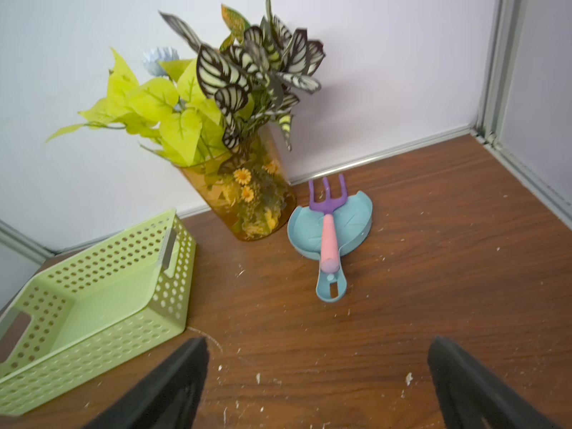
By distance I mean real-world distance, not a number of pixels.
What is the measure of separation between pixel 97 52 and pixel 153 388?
1.783 feet

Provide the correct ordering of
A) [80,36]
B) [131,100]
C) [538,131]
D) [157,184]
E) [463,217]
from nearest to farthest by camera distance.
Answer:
[131,100]
[463,217]
[538,131]
[80,36]
[157,184]

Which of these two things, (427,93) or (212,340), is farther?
(427,93)

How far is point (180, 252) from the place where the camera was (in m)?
0.44

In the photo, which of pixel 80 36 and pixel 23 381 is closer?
pixel 23 381

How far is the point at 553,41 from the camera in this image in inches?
11.59

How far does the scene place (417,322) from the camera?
0.26 m

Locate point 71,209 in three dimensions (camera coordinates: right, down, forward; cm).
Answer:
(-52.4, -1.1, 64.4)

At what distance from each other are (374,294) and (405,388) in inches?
3.86

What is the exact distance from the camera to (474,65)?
402 mm

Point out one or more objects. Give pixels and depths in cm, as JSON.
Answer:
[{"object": "round blue dish", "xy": [355, 219], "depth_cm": 38.6}, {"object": "light green storage box", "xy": [103, 334], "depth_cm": 33.3}]

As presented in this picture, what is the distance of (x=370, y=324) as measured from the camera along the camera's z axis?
0.28 metres

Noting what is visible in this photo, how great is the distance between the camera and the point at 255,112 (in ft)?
1.04

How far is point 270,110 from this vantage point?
286 millimetres

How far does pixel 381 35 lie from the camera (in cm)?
38.8

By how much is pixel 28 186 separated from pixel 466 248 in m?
0.89

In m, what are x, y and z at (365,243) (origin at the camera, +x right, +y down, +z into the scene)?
(0.124, 0.042, 0.358)

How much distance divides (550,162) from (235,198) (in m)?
0.50
